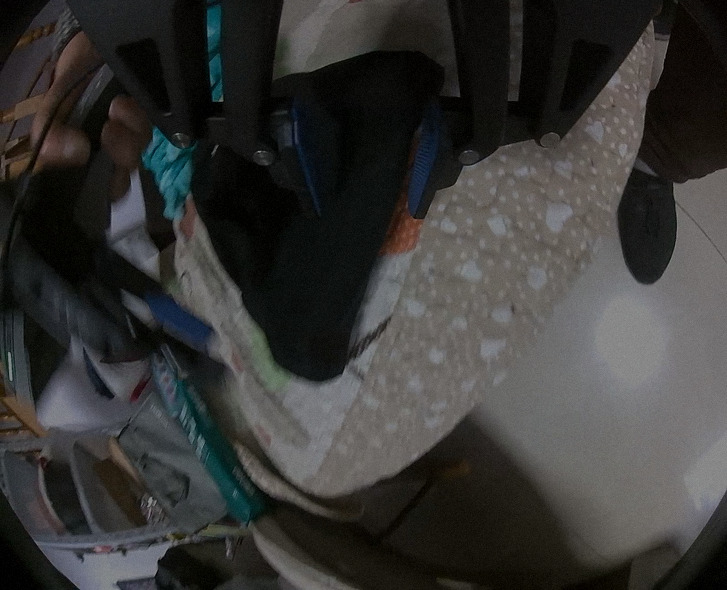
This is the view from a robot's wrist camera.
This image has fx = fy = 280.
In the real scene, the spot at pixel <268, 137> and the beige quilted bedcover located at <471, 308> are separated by 14.0 centimeters, point to point.
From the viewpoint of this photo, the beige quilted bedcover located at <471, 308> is 15.9 centimeters away.
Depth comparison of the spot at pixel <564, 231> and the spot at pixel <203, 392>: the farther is the spot at pixel <203, 392>.
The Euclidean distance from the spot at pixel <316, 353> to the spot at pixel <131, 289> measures 15.6 centimeters.
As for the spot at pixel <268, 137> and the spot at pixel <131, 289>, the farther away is the spot at pixel <131, 289>.
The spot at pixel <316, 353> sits 19.8 centimeters from the camera.
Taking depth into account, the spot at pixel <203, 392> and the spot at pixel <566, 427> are 74.4 centimeters apart.
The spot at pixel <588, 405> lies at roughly 34.5 centimeters from the camera.
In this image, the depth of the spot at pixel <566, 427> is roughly 37.4 centimeters.
